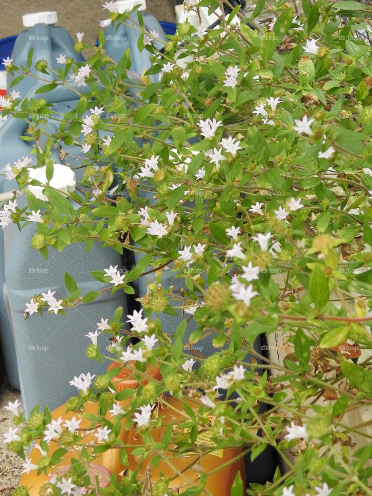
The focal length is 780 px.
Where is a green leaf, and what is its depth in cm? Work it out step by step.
Pixel: (318, 288)
Edges: (317, 263), (320, 309)
Size in pixels = √((320 − 317)² + (309 − 263)²) = 46 px
Real size ≈ 3.9 cm
Distance from the camera = focal length × real size / size in pixels = 780 × 3.9 / 46 = 66.1 cm
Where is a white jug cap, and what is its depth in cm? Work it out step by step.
Pixel: (56, 182)
Edges: (28, 185), (76, 178)
Size in pixels = √((76 − 28)² + (185 − 178)²) = 49 px
Real size ≈ 6.3 cm
Distance from the camera = focal length × real size / size in pixels = 780 × 6.3 / 49 = 100.3 cm
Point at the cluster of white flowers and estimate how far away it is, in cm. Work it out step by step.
Pixel: (230, 378)
Edges: (214, 388), (244, 369)
Size in pixels = √((244 − 214)² + (388 − 369)²) = 36 px
Real size ≈ 3.3 cm
Distance from the camera = focal length × real size / size in pixels = 780 × 3.3 / 36 = 71.5 cm
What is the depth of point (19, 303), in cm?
116.5
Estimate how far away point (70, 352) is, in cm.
119.5
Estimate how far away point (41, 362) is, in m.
1.19
